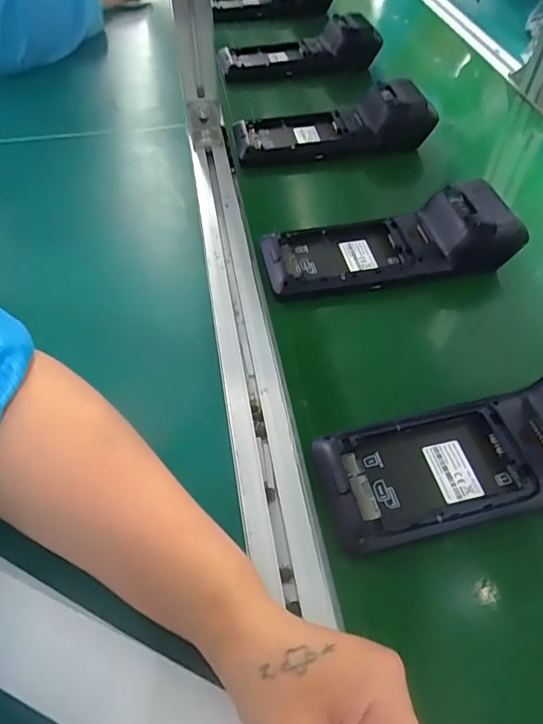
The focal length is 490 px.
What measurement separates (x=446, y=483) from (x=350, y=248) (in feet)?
0.729

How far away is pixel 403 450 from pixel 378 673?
0.500ft

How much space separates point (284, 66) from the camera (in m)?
0.633

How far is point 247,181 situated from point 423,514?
1.343ft

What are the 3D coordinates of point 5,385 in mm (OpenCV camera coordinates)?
(-149, 13, 274)

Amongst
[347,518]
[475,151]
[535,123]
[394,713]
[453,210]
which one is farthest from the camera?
[475,151]

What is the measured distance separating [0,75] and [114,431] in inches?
23.97

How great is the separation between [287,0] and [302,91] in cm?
15.4

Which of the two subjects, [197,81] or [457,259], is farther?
[197,81]

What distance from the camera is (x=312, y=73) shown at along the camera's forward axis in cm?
63.0

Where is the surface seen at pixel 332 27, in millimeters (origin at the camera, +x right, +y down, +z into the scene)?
(77, -423, 616)

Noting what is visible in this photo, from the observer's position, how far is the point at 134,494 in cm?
26.3

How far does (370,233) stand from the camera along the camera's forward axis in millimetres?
444

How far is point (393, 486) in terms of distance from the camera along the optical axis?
0.313 m

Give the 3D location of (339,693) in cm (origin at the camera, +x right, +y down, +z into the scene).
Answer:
(2.7, 13.1, 19.4)

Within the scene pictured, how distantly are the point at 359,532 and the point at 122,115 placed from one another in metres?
0.530

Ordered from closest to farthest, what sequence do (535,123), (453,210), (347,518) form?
(347,518), (453,210), (535,123)

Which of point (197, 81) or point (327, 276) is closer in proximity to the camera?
point (327, 276)

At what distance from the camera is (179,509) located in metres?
0.264

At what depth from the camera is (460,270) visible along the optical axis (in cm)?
42.5

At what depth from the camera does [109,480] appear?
26.7cm

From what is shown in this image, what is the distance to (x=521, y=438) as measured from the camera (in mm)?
318
